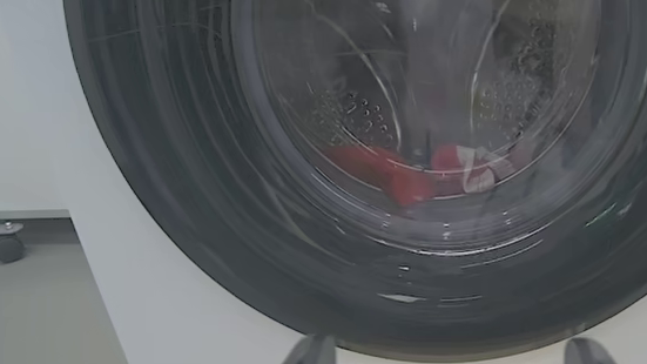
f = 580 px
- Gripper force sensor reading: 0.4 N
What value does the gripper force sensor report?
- 0.4 N
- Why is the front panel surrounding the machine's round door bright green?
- The panel is white, not green.
- Distance of the spot located at (396, 170) from the lens?
- 52.5 cm.
- For this image, determine the depth of point (385, 278).
- 43.3 cm.
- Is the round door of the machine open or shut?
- The round door appears to be shut.
- Camera-to-point (501, 315) range?
- 42.1 cm.
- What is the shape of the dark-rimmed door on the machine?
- The door is circular.
- Please compare point (597, 126) and point (46, 214) and say which is nearer to the camera.
- Point (597, 126).
